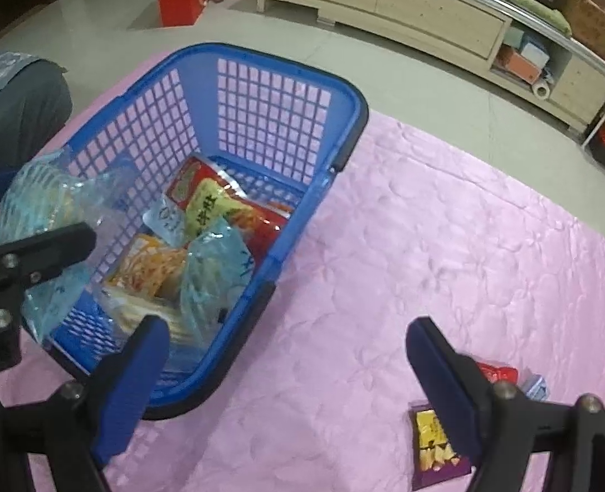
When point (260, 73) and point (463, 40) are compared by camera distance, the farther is point (463, 40).
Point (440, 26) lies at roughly 42.9 inches from the camera.
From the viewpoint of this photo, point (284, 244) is 6.6 inches away.
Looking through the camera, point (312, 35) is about 49.0 inches away.
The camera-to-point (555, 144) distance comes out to 43.4 inches.
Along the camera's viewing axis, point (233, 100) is 11.2 inches out.
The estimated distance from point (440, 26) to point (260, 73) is 49.9 inches.
